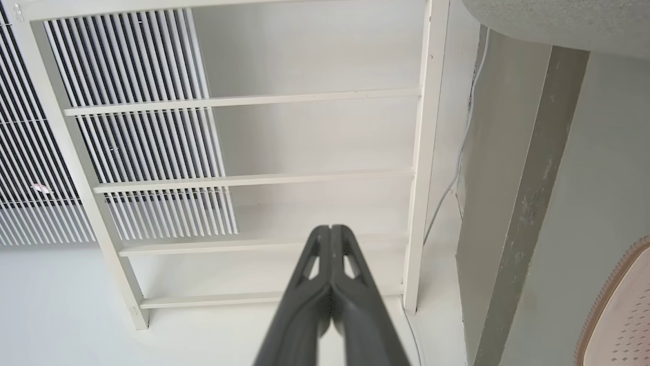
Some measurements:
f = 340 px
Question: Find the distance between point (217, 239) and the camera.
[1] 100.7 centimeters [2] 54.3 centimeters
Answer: [1]

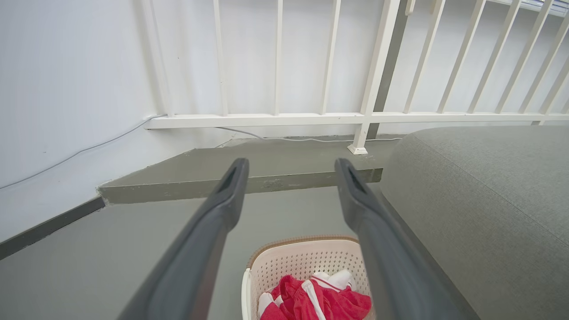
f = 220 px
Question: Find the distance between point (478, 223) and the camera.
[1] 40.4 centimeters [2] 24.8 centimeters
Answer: [1]

